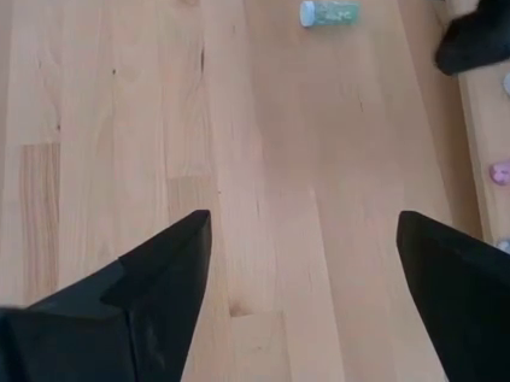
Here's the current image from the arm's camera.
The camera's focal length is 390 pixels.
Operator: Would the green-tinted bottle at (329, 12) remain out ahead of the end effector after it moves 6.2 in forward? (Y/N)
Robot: Y
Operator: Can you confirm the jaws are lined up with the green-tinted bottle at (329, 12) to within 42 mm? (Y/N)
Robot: N
